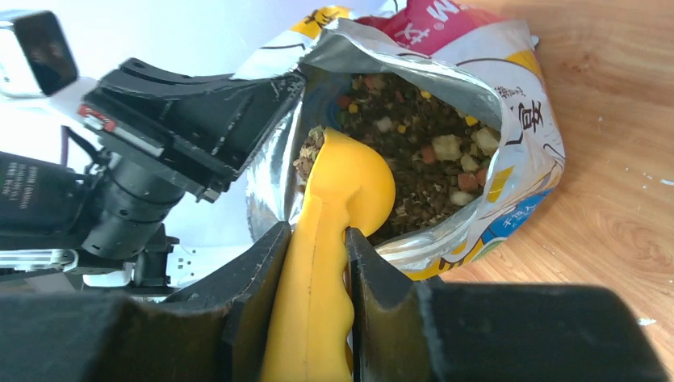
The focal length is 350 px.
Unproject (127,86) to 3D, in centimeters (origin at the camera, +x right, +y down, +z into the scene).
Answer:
(-12.9, -6.5, 20.9)

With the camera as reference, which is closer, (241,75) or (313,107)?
(241,75)

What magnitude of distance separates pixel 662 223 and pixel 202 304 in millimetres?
314

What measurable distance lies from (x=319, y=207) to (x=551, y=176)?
19.5 centimetres

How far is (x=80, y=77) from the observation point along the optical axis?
225 millimetres

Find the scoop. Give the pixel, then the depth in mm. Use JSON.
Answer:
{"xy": [349, 182], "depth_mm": 173}

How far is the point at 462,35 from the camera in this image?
257 millimetres

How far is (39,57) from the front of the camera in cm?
19.4

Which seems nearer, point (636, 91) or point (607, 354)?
point (607, 354)

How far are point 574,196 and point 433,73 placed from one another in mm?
224

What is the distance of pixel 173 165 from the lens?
0.224m

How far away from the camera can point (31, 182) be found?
0.721 ft

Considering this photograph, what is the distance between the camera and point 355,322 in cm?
9.4

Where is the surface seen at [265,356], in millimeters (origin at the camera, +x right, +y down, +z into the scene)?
(-17, 41, 84)

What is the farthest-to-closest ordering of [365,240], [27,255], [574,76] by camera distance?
1. [574,76]
2. [27,255]
3. [365,240]

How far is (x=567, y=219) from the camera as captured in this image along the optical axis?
0.305 m

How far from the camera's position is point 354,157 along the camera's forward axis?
7.31 inches

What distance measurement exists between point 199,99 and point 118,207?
4.10 inches
